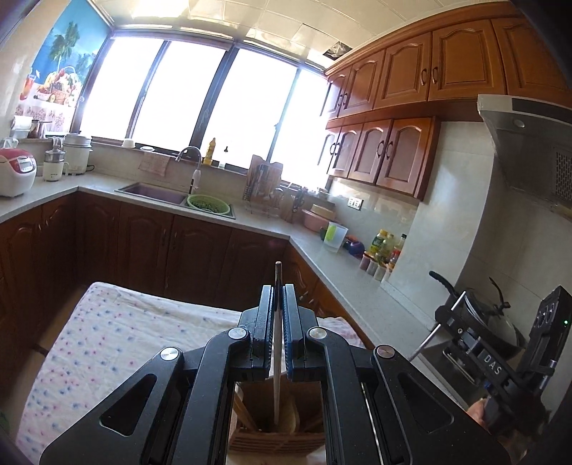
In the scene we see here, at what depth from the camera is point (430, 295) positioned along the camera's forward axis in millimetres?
702

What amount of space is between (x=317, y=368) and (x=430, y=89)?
1104mm

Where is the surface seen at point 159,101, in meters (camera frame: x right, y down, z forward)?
(-1.027, -1.190, 1.501)

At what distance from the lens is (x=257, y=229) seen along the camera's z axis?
1321mm

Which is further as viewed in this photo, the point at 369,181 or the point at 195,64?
the point at 195,64

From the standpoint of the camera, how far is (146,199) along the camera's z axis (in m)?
1.132

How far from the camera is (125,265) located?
1173 millimetres

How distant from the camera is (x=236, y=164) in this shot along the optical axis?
1.850 m

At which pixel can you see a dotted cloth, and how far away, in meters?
(118,343), 0.322 meters

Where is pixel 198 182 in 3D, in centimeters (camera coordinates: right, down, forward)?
(-56.8, -38.8, 154.0)

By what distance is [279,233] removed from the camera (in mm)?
1369

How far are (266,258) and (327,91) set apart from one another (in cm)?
152.5

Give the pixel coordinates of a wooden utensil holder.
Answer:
(275, 435)

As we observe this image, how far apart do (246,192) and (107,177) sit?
3.733 feet

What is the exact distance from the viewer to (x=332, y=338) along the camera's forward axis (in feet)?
0.249

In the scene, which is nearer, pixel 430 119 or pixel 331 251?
pixel 430 119

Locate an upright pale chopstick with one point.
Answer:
(277, 358)

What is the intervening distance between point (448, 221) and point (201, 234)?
126.0 centimetres

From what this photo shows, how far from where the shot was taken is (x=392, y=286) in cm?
90.9

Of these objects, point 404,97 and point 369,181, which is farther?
point 369,181
